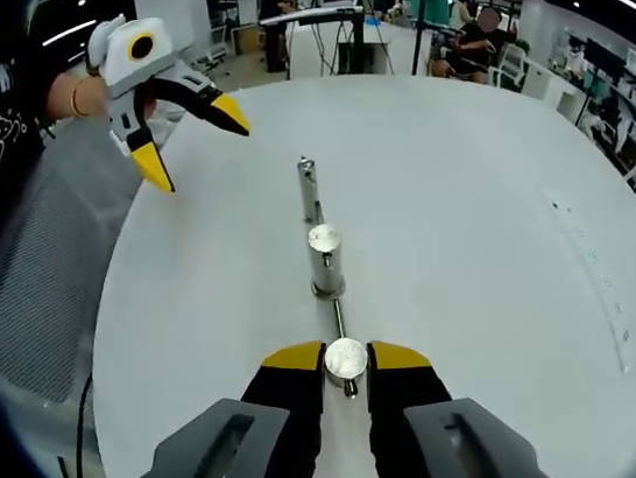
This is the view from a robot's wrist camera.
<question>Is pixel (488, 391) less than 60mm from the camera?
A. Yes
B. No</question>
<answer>B. No</answer>
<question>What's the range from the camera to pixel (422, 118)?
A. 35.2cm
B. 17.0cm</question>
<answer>A. 35.2cm</answer>
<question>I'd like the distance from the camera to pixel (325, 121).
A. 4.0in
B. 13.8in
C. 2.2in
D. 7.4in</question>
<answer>B. 13.8in</answer>
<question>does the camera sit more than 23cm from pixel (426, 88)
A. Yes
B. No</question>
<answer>A. Yes</answer>
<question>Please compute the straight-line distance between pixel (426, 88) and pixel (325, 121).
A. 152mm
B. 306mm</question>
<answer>B. 306mm</answer>
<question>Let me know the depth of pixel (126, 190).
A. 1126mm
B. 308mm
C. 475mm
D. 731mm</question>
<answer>B. 308mm</answer>
